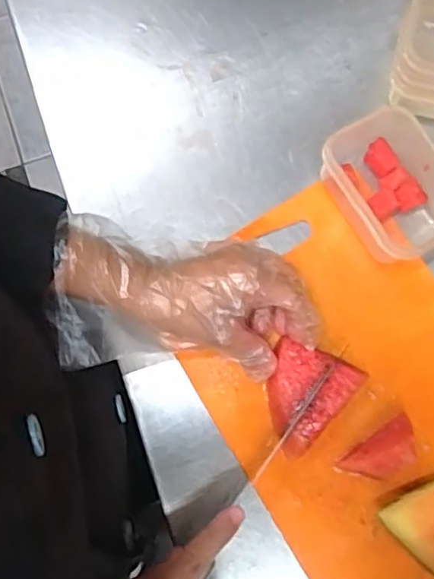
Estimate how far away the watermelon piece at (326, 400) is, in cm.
43.4
